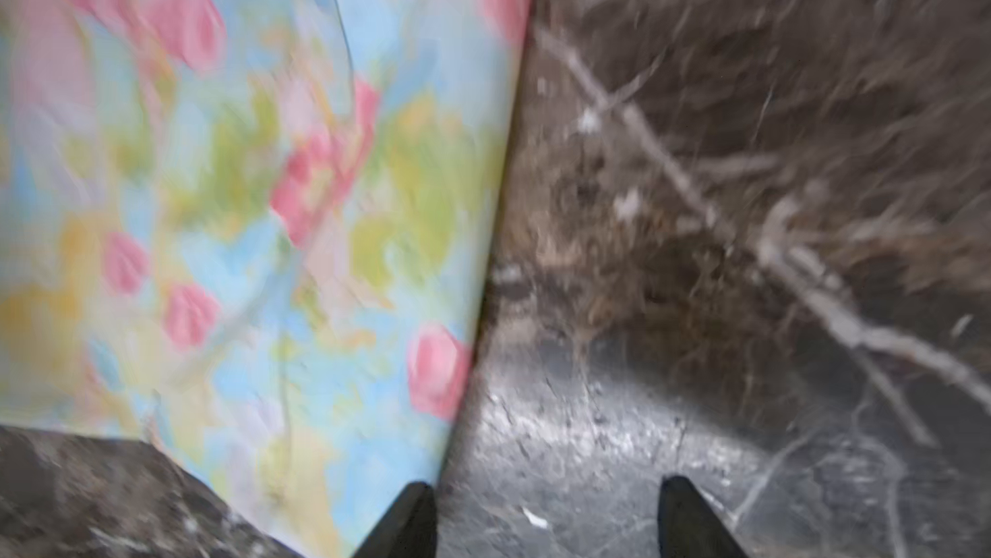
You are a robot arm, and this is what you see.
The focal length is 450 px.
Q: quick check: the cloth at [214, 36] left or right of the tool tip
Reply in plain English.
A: To center on the cloth at [214, 36], the arm must translate left.
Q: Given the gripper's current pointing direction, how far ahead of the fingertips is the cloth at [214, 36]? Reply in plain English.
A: Along where the gripper points, the separation between its tips and the cloth at [214, 36] is 11.1 cm.
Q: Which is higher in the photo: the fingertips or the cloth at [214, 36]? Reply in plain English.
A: The cloth at [214, 36] is higher in the photo.
